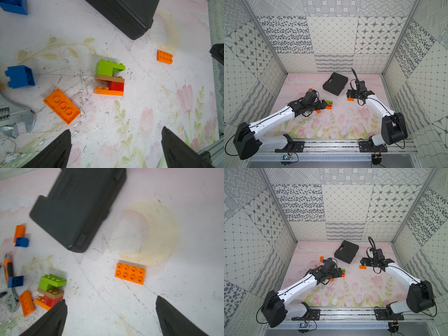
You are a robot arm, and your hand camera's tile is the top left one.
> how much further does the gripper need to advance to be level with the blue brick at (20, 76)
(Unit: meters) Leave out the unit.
0.070
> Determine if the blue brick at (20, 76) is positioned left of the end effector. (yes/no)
yes
